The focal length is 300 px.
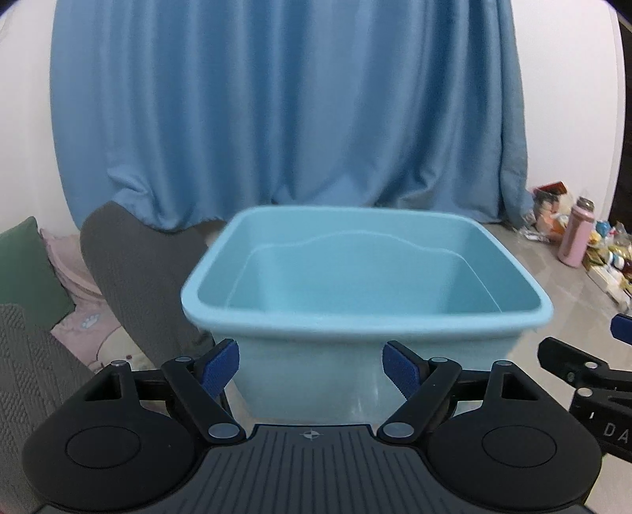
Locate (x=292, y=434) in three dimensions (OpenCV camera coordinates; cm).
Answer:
(-0.4, 3.5, 6.1)

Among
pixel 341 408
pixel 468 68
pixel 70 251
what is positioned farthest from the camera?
pixel 70 251

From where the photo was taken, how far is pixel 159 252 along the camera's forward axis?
75.5 centimetres

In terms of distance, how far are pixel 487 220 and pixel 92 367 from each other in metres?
1.312

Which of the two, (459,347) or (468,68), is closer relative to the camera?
(459,347)

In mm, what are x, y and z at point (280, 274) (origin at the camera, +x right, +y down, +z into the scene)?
(-39, -3, 416)

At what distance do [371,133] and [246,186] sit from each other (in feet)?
1.213

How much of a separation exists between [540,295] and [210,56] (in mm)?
876

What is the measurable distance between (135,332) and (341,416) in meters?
0.571

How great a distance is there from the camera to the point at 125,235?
661mm

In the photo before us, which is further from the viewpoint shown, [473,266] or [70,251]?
[70,251]

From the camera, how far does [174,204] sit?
79.2 cm

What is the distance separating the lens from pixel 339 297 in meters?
0.430

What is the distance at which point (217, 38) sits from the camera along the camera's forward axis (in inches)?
23.11

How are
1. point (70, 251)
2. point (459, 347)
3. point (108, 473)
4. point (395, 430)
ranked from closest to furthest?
point (108, 473) → point (395, 430) → point (459, 347) → point (70, 251)

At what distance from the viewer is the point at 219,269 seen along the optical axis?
0.277m

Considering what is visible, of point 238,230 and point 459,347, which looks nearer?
point 459,347

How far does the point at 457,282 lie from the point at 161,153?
78.0 centimetres

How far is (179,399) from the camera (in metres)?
0.074

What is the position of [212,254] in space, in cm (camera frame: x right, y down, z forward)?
(-9.1, -2.1, 27.5)

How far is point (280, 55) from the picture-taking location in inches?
25.43

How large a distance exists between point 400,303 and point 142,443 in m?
0.410

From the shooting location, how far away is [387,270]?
1.318 feet
